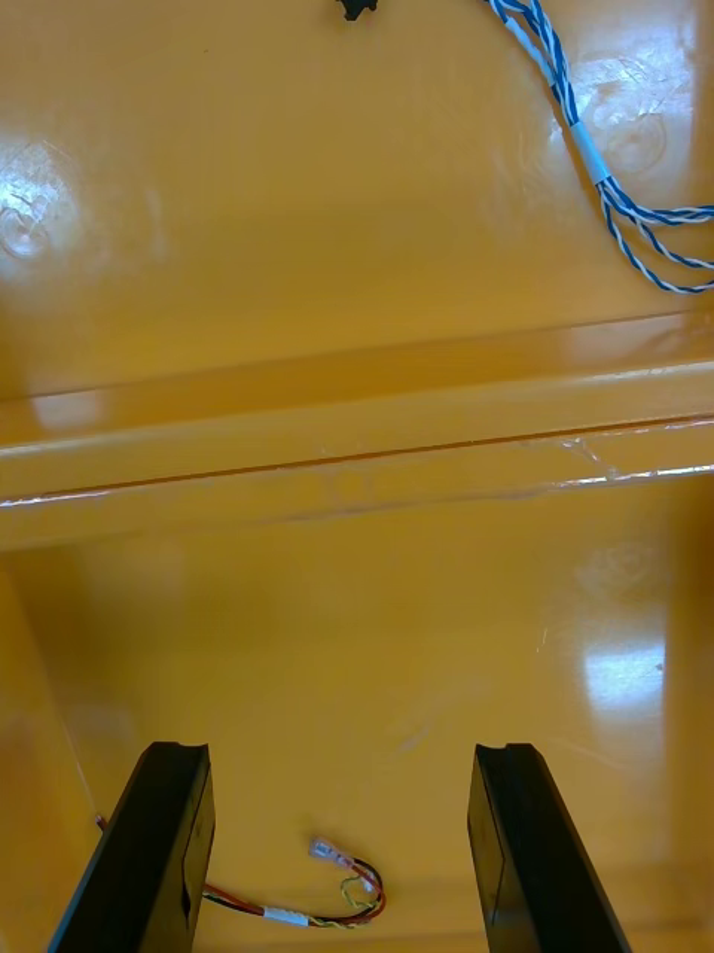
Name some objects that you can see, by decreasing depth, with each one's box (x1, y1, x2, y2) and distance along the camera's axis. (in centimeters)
1. blue white twisted cable: [486, 0, 714, 295], 17.9 cm
2. black plastic part: [338, 0, 378, 21], 17.4 cm

